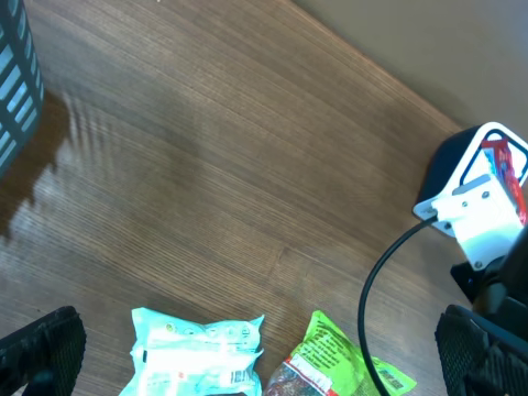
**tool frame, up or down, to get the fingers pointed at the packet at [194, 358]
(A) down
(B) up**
(A)

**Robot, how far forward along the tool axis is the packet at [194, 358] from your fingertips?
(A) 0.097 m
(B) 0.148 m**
(B)

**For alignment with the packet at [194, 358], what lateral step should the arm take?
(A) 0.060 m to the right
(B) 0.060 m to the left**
(B)

